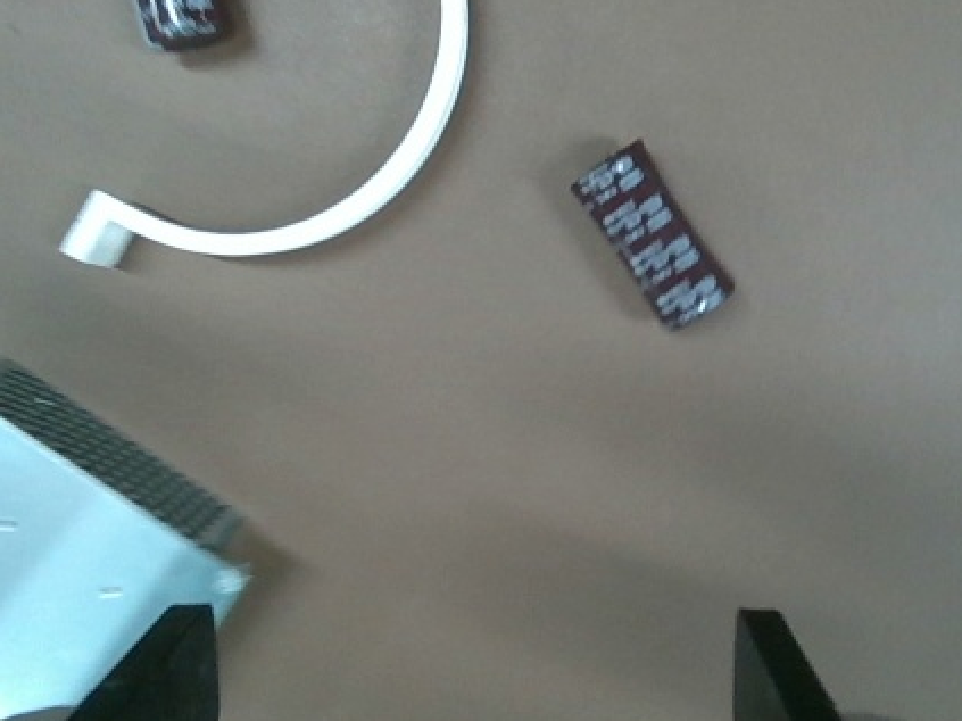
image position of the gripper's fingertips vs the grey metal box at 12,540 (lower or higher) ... lower
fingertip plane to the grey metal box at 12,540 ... 133 mm
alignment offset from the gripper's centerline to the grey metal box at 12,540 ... 167 mm to the left / 24 mm down
